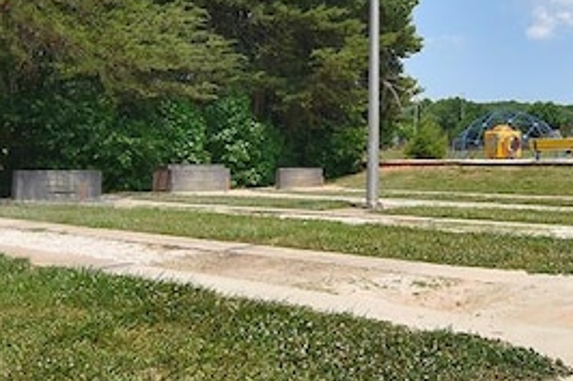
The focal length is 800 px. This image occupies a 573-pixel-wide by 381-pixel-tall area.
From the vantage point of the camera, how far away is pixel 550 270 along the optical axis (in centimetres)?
776

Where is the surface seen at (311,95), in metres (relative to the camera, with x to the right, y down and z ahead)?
(0.92, -3.37, 28.29)

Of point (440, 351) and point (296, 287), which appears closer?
point (440, 351)

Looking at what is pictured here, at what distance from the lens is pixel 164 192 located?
23.1m

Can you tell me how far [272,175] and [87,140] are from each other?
791 cm

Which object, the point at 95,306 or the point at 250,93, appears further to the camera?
the point at 250,93

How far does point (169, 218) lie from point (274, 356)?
875 centimetres

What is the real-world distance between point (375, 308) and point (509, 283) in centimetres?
171

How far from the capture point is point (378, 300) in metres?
6.56

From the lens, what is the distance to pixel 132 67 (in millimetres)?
20446

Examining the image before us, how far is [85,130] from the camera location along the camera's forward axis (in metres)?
21.8

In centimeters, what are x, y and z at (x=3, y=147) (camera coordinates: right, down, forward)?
(-769, -124, 2320)

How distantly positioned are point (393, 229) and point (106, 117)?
1265 cm

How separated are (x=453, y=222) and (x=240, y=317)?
790 centimetres

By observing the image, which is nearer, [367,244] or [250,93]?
[367,244]

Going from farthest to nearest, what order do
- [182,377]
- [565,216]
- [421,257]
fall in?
1. [565,216]
2. [421,257]
3. [182,377]

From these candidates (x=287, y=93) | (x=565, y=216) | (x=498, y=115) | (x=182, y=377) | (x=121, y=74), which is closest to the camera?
(x=182, y=377)

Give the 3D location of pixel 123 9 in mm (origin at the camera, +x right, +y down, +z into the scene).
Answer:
(-3955, -4489, 20172)

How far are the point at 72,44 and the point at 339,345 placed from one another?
50.3 feet

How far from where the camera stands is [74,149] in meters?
21.7

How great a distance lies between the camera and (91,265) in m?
8.25

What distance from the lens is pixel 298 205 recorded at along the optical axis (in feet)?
57.7

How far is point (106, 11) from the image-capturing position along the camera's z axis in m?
19.7
